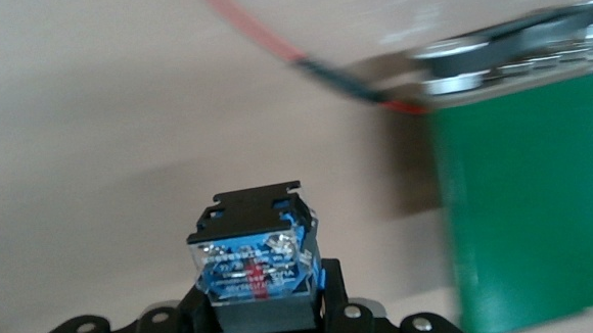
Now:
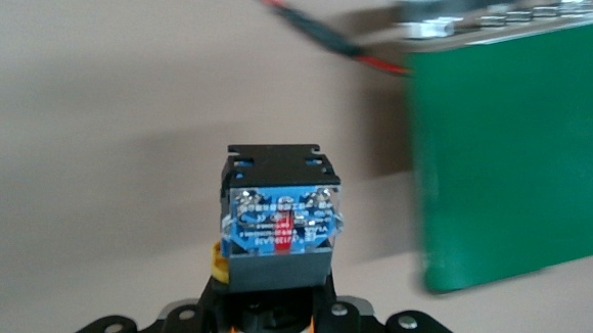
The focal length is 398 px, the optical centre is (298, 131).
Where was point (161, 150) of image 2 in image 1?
[190, 202]
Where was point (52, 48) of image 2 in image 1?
[83, 113]
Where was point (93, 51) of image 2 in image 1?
[121, 113]
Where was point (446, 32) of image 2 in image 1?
[469, 85]
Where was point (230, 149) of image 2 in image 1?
moved
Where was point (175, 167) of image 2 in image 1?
hidden
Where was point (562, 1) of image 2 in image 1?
[591, 37]
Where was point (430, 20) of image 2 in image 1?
[452, 76]
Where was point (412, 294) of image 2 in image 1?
hidden
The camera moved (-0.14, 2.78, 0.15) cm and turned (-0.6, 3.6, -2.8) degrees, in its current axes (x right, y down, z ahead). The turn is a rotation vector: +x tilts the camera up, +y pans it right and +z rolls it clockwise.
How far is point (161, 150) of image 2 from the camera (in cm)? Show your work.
Same point in image 1: (190, 202)
Lens distortion: small
Without the rotation = (190, 202) rotated by (0.6, -3.6, 2.8) degrees = (160, 193)
Parallax in y = 193 - 150 = 43 px
Pixels from centre = 193 - 131 = 62 px
Depth = (focal length * move down - pixels from centre * move ahead) / parallax = (398 * 2.78 - 62 * 0.15) / 43 = (1106.44 - 9.3) / 43 = 1097.14 / 43 = 25.5 cm
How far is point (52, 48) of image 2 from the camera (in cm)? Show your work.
Same point in image 1: (83, 113)
Lens distortion: small
Without the rotation = (83, 113) rotated by (0.6, -3.6, 2.8) degrees = (51, 97)
Parallax in y = 97 - 48 = 49 px
Pixels from centre = 97 - 131 = -34 px
Depth = (focal length * move down - pixels from centre * move ahead) / parallax = (398 * 2.78 - (-34) * 0.15) / 49 = (1106.44 - (-5.1)) / 49 = 1111.54 / 49 = 22.7 cm
